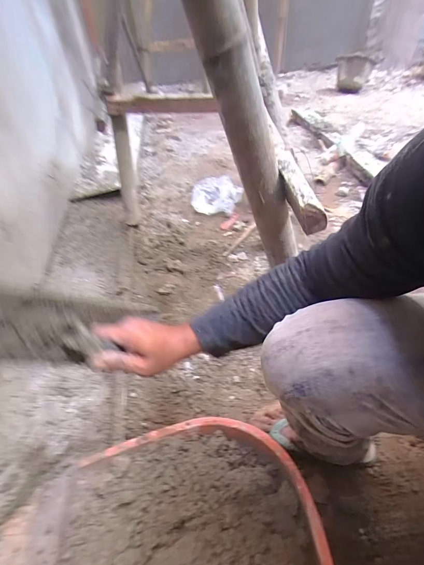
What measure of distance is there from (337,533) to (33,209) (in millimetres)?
1208

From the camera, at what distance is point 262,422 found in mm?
694

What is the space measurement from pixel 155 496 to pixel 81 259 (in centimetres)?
84.1

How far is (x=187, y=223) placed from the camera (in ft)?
4.412

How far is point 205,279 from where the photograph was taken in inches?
42.12

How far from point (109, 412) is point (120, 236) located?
0.712 meters

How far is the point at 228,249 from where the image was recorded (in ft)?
3.801

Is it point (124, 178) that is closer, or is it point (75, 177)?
point (124, 178)

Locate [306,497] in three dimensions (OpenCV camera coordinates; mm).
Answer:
(154, 350, 509)

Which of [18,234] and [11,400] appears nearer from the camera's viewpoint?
[11,400]

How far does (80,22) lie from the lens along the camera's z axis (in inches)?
68.34

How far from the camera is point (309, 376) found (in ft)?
1.041

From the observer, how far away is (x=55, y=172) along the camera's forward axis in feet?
4.522

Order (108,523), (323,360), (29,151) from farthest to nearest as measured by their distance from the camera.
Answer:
(29,151), (108,523), (323,360)

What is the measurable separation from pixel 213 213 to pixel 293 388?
1129mm

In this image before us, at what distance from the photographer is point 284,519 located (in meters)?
0.512

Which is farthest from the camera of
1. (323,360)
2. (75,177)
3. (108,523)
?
(75,177)

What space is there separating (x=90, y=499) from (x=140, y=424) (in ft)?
0.585

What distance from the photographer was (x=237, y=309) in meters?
0.448

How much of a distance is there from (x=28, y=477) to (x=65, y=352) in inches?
16.35

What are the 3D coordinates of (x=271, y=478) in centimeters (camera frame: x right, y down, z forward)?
(10.9, 35.6, 57.1)

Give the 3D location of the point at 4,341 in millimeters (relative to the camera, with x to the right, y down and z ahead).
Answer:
(-213, 61, 322)

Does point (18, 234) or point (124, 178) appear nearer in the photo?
point (18, 234)
